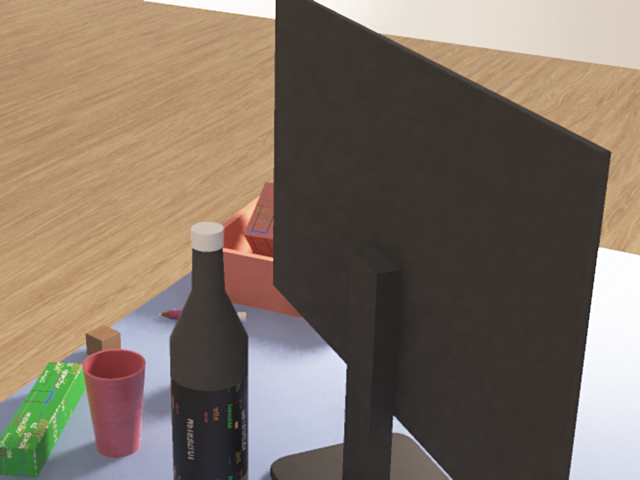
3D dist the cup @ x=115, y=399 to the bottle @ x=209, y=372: 0.17 metres
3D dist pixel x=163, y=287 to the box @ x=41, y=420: 2.16 metres
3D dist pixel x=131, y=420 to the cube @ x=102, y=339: 0.22 metres
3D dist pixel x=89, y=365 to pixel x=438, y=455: 0.41 metres
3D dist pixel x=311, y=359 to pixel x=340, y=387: 0.08 metres
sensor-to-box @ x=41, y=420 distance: 1.27 metres
